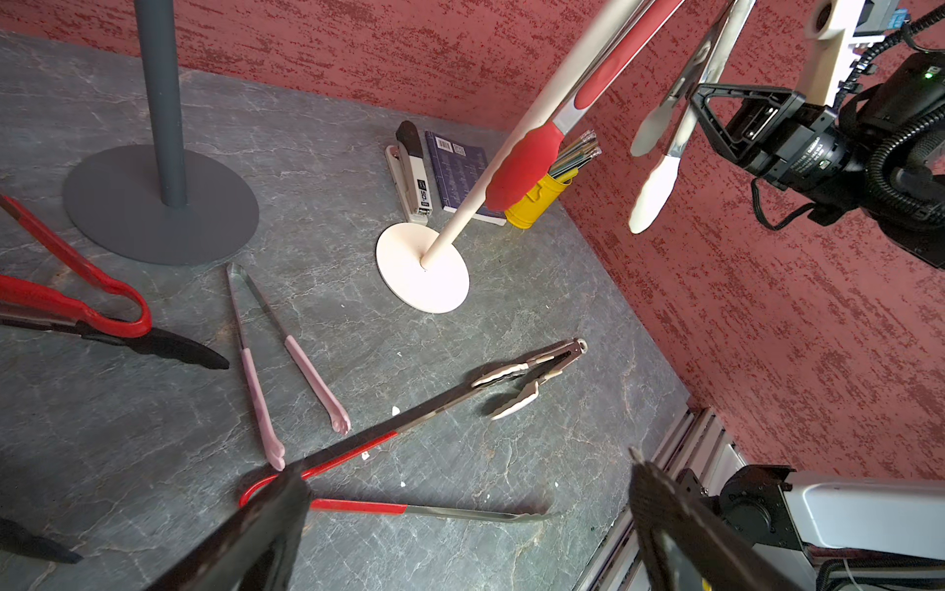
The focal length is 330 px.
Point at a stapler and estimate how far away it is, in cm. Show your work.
Pixel: (405, 154)
Edges: (399, 126), (417, 222)
Span in pixels = √((417 − 399)² + (222 − 126)²) = 98 px
Physical span ≈ 14.5 cm
Depth = focal length × physical span ÷ span in pixels = 330 × 14.5 ÷ 98 = 48.8 cm
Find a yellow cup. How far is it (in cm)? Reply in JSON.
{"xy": [539, 198], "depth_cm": 59.9}
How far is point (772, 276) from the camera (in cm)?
59.7
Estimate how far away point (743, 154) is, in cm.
33.3
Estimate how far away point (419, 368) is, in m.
0.381
